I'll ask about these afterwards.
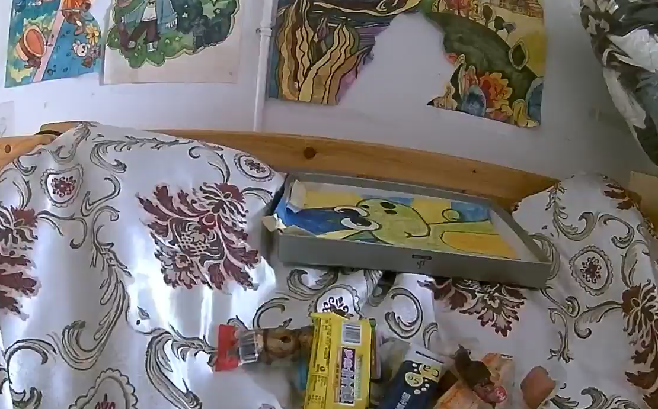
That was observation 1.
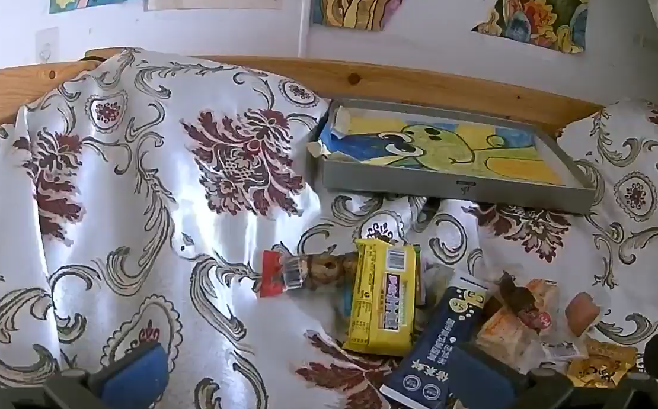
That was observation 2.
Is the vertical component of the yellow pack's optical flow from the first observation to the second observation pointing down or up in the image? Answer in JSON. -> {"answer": "up"}
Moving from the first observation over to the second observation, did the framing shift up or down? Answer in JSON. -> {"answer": "down"}
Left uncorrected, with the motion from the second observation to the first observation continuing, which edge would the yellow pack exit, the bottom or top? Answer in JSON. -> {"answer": "bottom"}
